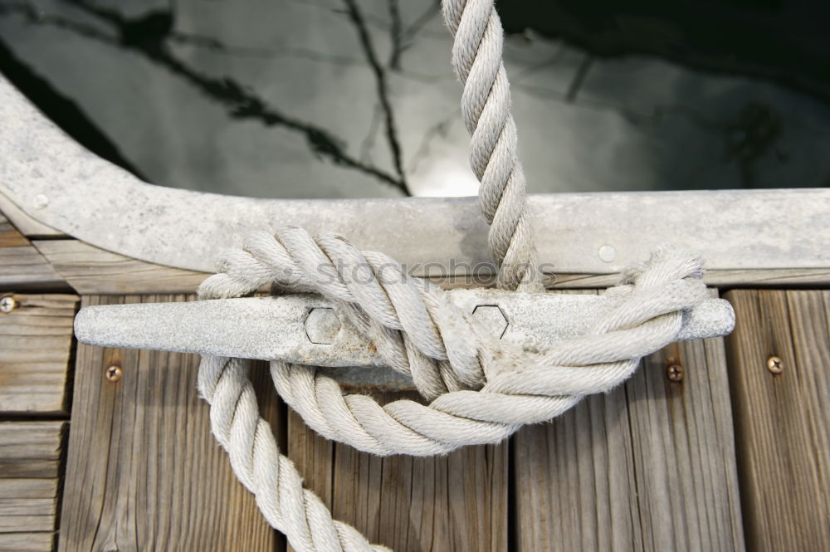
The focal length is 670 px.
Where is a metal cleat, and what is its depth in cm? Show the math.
Pixel: (339, 334)
Endpoints: (75, 329), (732, 315)
Apparent size = √((732 - 75)² + (329 - 315)²) = 657 px
Actual size ≈ 37.5 cm
Distance = focal length × actual size / apparent size = 670 × 37.5 / 657 = 38.2 cm
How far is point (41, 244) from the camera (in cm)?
46.5
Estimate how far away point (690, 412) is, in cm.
42.7
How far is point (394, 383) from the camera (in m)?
0.422
